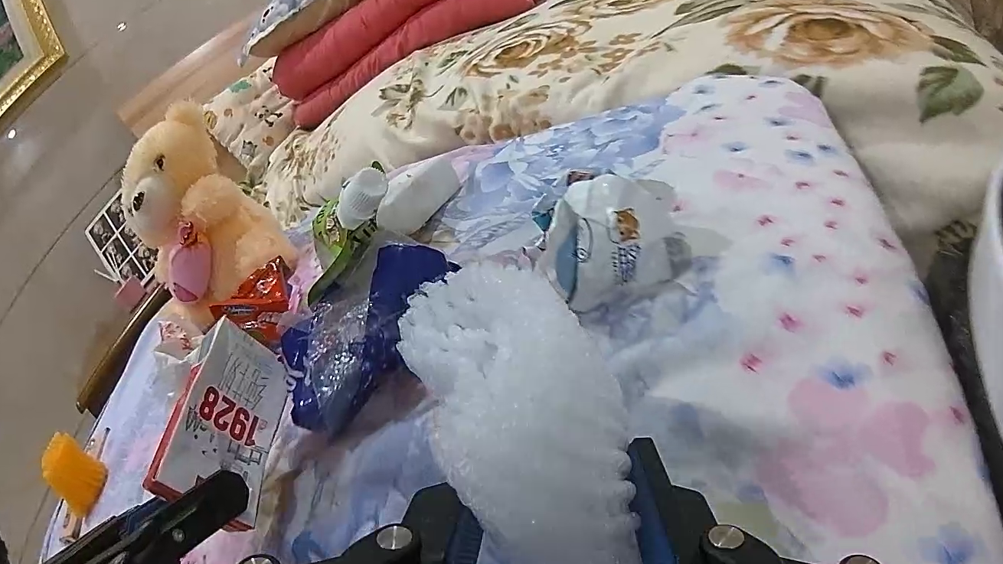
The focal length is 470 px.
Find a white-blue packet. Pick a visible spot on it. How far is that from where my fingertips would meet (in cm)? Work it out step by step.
Where the fingertips would meet: at (558, 457), depth ≈ 12.9 cm
White-blue packet: at (613, 246), depth ≈ 17.0 cm
Ahead = object depth − fingertip depth = 17.0 − 12.9 = 4.1 cm
Right of the fingertips ≈ 2.0 cm
Down from the fingertips ≈ -6.6 cm
Distance = √(ahead² + right² + down²) = √(4.1² + 2.0² + (-6.6)²) = 8.0 cm
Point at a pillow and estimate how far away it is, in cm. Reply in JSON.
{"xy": [406, 8], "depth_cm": 68.7}
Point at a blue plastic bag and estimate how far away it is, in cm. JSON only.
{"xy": [361, 337], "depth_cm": 18.9}
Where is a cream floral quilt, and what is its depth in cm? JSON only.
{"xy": [697, 54], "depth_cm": 34.1}
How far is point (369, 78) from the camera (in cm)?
75.5
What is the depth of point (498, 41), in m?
0.530
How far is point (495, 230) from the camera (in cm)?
26.8
